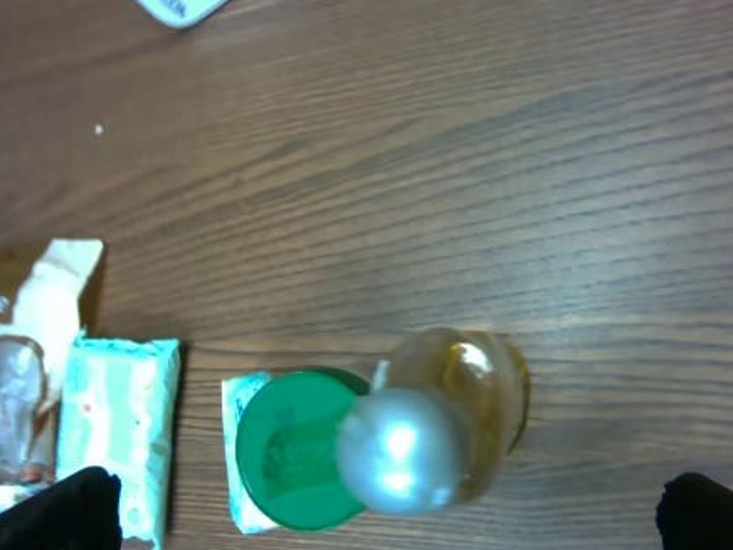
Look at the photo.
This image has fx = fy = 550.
Should someone push the green packet near (120, 380) rightward, as the camera sees it, to bring it within the gripper's reach? -> yes
To get the green packet near (120, 380) centred in the shot as soon as possible, should the camera turn right or left? -> left
